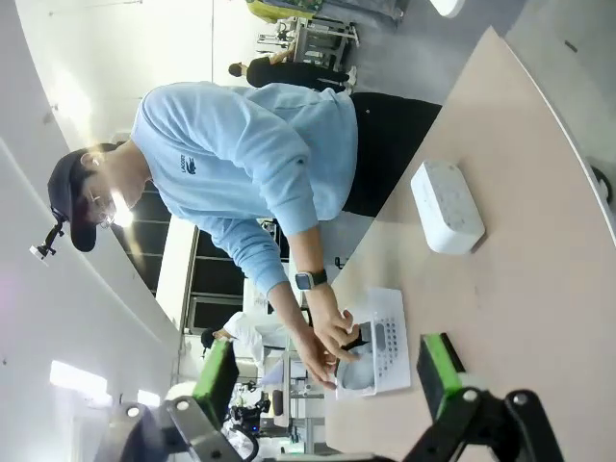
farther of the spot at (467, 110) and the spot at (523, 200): spot at (467, 110)
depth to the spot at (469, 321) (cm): 49.9
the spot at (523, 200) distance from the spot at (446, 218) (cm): 10.5
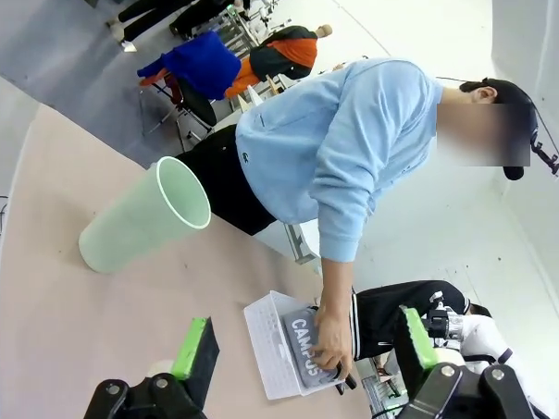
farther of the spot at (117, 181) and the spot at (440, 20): spot at (440, 20)
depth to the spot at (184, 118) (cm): 297.1
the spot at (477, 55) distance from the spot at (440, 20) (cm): 63.0
